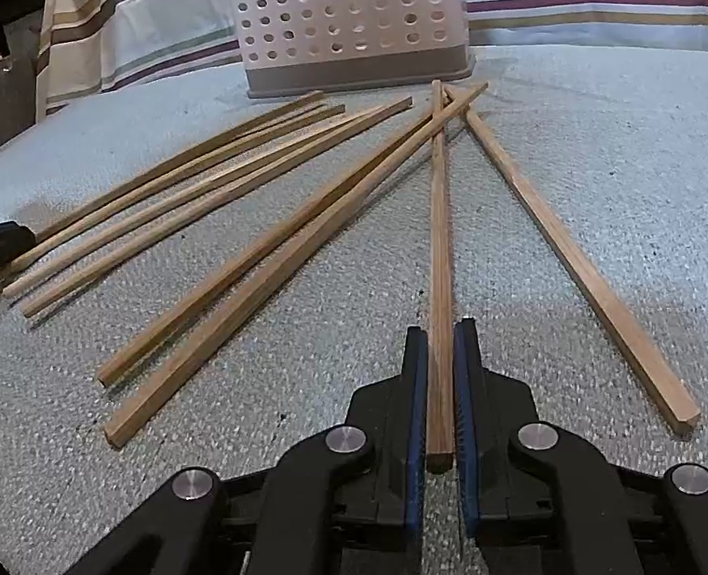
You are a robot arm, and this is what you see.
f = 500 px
- What is the distance between the camera and the spot at pixel [477, 216]?
- 17.8 centimeters
- What is the distance between the camera and the spot at pixel [173, 269]?
- 19.5 centimeters
- What is the distance between the camera and the spot at pixel [446, 20]?
- 30.0 centimeters
- What is the distance between the camera and the spot at pixel [85, 183]?
- 30.4 centimeters
